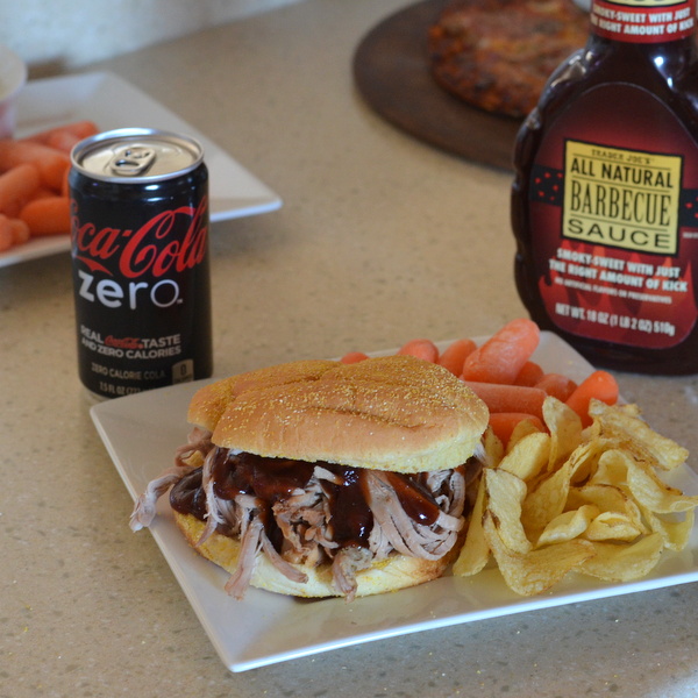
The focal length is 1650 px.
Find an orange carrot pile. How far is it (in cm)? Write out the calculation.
Location: (512, 376)
Endpoints: (347, 355), (614, 401)
Span in pixels = sqrt((614 - 347)^2 + (401 - 355)^2) = 271 px
True span ≈ 11.5 cm
Depth = focal length * true span / span in pixels = 1650 * 11.5 / 271 = 70.0 cm
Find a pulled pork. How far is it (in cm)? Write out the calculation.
Location: (317, 513)
Endpoints: (135, 506), (463, 524)
Span in pixels = sqrt((463 - 135)^2 + (524 - 506)^2) = 328 px
True span ≈ 11.7 cm
Depth = focal length * true span / span in pixels = 1650 * 11.7 / 328 = 58.9 cm
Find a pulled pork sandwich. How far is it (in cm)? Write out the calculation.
Location: (327, 475)
Endpoints: (135, 506), (481, 450)
Span in pixels = sqrt((481 - 135)^2 + (506 - 450)^2) = 351 px
True span ≈ 12.5 cm
Depth = focal length * true span / span in pixels = 1650 * 12.5 / 351 = 58.8 cm
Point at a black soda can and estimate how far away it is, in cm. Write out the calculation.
Location: (141, 261)
Endpoints: (136, 128), (143, 389)
Span in pixels = sqrt((143 - 136)^2 + (389 - 128)^2) = 261 px
True span ≈ 10.6 cm
Depth = focal length * true span / span in pixels = 1650 * 10.6 / 261 = 67.0 cm
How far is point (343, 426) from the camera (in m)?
0.583
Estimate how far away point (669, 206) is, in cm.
71.4
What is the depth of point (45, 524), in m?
0.652
